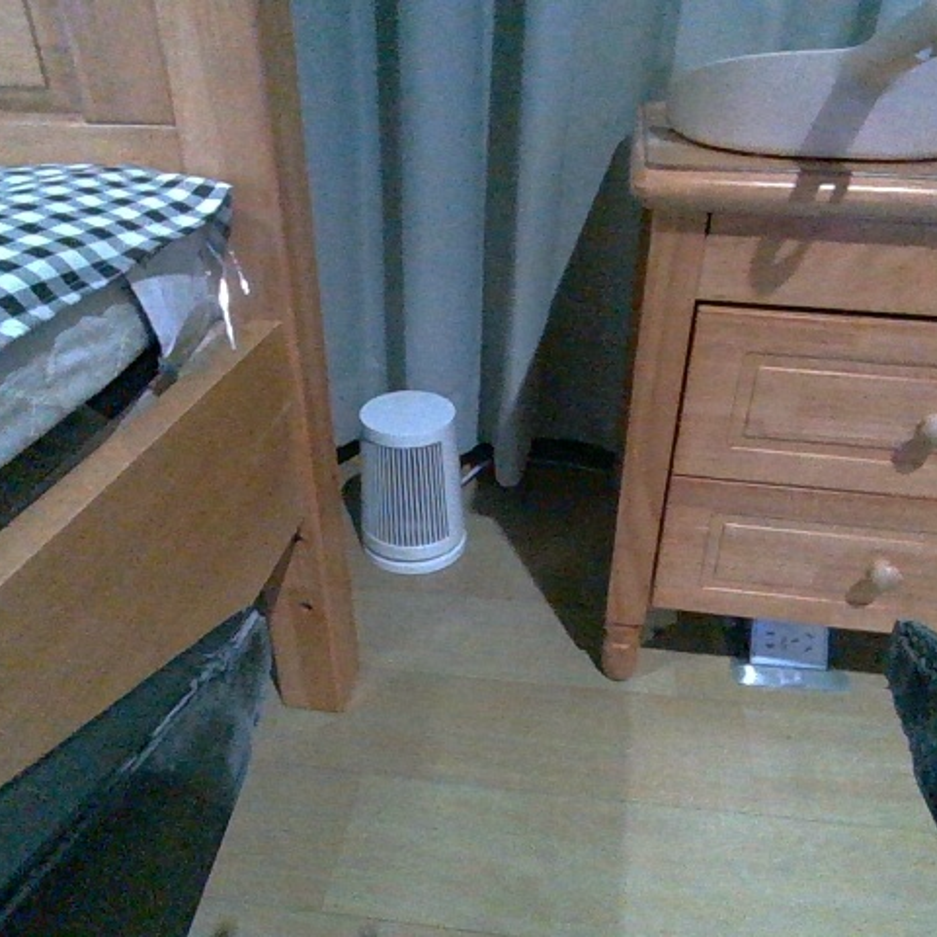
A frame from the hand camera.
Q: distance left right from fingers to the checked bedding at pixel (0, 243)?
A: 22.5 cm to the left.
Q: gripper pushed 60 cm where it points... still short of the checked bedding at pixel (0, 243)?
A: No.
